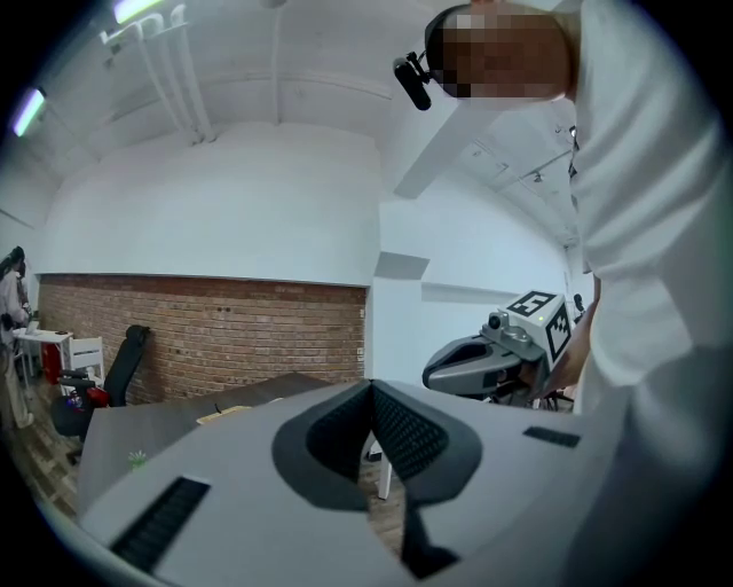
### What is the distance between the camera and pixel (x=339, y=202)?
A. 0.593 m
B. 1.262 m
B.

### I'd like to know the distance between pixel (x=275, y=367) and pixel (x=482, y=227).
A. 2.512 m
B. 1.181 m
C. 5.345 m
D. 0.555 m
A.

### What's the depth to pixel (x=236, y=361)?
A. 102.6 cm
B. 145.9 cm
A.

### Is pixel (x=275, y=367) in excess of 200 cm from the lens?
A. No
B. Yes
A.

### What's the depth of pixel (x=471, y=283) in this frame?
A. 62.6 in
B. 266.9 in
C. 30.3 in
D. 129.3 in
A.

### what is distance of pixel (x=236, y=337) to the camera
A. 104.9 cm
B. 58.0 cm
A.

